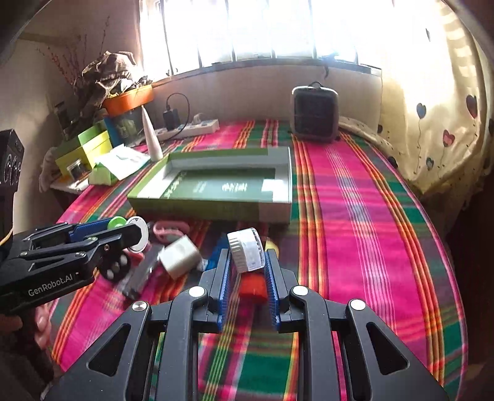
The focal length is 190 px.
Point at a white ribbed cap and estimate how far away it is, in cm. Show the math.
Position in the image: (247, 250)
Opposite edges: (241, 229), (251, 271)
Size in pixels = √((251 - 241)² + (271 - 229)²) = 43 px
Actual size ≈ 2.6 cm
Distance from the camera = focal length × actual size / size in pixels = 190 × 2.6 / 43 = 11.5 cm
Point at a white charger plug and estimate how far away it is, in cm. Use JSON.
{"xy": [179, 256], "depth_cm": 18.4}
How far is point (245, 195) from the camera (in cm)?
28.0
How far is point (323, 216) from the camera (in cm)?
23.1
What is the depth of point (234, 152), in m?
0.335
